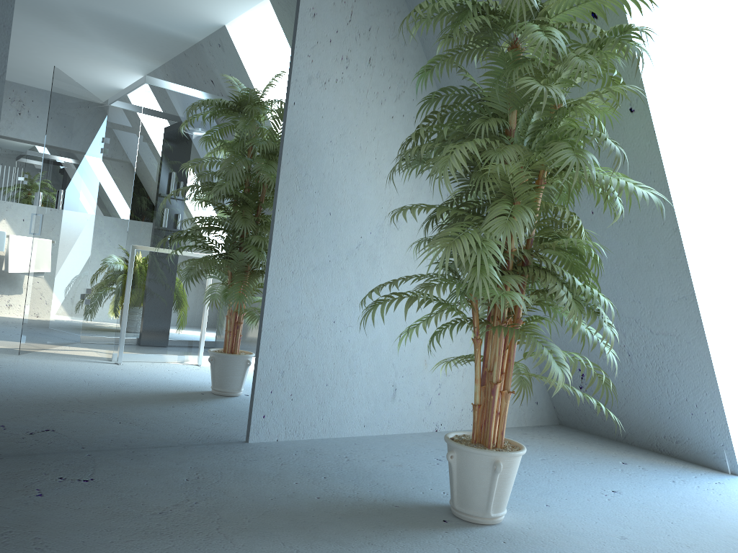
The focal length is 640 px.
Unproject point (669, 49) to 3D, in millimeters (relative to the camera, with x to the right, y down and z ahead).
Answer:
(1255, -949, 2666)

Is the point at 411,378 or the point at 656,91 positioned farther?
the point at 411,378

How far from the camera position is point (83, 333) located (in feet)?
7.97

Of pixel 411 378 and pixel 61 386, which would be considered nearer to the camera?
pixel 61 386

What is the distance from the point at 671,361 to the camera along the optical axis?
10.5 feet

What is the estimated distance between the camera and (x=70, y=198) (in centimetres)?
238

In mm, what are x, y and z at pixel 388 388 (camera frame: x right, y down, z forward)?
(99, 580, 3309)

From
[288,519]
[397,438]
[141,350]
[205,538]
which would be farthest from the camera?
[397,438]

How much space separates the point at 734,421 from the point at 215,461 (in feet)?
8.32

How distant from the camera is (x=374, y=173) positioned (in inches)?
125

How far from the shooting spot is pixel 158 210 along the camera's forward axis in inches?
101

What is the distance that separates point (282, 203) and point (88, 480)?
137 centimetres

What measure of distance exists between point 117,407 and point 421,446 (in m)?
1.44

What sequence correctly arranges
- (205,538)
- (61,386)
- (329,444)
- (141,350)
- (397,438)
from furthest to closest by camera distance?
1. (397,438)
2. (329,444)
3. (141,350)
4. (61,386)
5. (205,538)

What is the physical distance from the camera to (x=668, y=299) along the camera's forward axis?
119 inches

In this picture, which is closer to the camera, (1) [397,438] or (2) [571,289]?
(2) [571,289]

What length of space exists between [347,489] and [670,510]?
1.31 meters

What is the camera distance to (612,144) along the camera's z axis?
1.82m

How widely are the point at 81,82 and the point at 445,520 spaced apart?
2.05 meters

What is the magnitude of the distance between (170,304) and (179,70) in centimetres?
96

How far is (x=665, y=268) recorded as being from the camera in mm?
2952

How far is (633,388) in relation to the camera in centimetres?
351

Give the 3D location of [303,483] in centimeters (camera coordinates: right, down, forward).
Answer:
(-24, 77, 237)
